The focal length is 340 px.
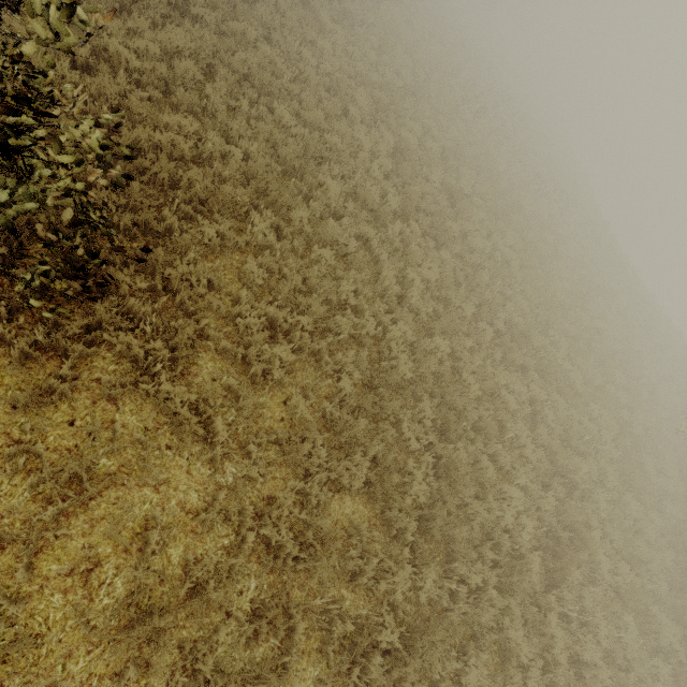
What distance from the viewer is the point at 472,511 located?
5660 mm

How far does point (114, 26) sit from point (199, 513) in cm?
807

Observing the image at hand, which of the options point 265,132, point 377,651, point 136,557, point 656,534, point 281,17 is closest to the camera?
point 136,557

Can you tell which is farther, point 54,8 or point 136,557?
point 136,557

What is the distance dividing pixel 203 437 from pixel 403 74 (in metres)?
16.9

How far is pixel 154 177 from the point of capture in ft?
16.5

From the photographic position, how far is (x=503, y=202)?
49.7 ft

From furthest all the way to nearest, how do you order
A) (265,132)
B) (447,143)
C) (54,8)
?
1. (447,143)
2. (265,132)
3. (54,8)

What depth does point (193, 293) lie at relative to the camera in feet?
15.6

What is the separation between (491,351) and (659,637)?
22.6ft

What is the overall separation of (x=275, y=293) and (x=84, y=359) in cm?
266

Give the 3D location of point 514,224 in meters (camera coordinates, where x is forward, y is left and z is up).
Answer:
(14.30, -7.13, 4.94)

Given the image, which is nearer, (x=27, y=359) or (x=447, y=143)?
(x=27, y=359)

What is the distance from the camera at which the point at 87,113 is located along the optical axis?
10.9 ft

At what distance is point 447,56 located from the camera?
2323cm

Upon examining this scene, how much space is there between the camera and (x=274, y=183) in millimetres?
6180

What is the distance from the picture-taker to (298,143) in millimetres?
7918

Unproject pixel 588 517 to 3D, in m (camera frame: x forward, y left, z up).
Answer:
(8.10, -5.79, -4.11)

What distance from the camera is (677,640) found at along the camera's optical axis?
7832 mm

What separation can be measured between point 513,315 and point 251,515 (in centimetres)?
928

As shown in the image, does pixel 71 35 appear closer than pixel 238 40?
Yes

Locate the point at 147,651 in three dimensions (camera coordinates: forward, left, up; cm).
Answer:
(319, 182, -285)
